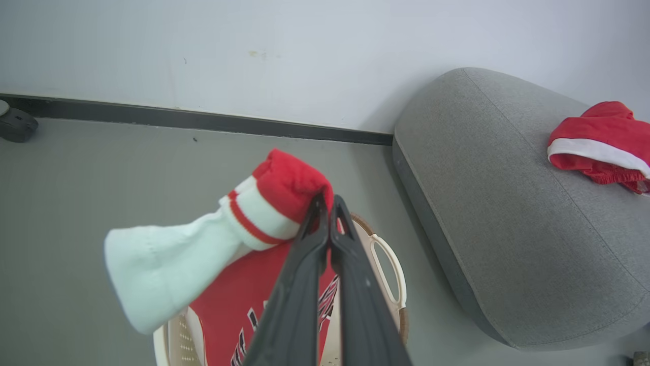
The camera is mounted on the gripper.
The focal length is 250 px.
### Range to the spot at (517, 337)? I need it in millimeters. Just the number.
402

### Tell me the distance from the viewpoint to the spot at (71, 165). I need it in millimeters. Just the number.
429

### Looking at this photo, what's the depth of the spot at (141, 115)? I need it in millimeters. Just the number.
522

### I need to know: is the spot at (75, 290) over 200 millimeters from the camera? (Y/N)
Y

